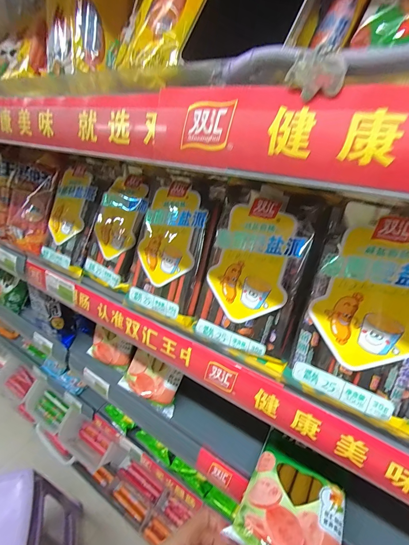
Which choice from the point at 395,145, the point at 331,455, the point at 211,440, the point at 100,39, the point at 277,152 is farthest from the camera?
the point at 211,440

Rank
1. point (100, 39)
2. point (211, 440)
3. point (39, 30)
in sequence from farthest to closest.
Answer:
point (211, 440), point (39, 30), point (100, 39)

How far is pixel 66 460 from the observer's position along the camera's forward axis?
1.114 meters

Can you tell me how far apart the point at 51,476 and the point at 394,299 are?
1.378 meters

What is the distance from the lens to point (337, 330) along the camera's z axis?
0.848ft

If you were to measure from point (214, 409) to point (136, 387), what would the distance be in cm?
15.2

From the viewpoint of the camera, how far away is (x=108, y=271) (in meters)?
0.425

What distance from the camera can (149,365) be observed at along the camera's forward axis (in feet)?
1.779

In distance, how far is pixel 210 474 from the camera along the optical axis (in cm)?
46.0

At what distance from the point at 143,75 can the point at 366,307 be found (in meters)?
0.261

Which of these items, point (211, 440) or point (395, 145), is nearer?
point (395, 145)

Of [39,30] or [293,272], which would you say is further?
[39,30]

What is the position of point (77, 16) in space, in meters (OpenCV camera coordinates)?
(-0.129, -0.261, 0.295)

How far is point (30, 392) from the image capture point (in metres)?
1.054

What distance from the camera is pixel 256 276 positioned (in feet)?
0.989

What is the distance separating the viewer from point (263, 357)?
1.004ft

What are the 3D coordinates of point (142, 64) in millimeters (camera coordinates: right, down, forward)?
(-48, -162, 225)

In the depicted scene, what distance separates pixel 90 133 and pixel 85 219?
0.704 ft

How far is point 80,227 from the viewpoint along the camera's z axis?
0.443 m

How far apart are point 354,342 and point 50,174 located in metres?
0.496

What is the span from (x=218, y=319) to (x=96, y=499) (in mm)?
1235

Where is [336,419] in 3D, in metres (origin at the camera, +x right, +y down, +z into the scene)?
(0.120, 0.134, 0.263)

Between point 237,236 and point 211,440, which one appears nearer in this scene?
point 237,236
